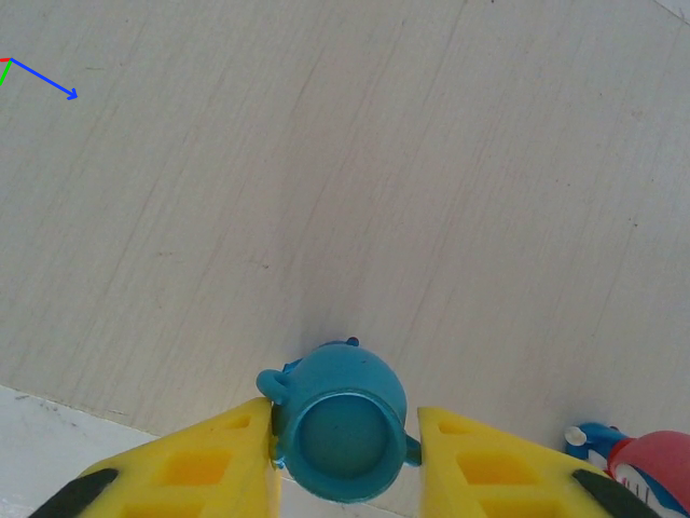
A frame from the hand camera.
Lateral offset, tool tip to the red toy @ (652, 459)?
Right 8.2 centimetres
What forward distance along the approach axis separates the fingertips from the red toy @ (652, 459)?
1.2 centimetres
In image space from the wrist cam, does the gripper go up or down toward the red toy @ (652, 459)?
Down
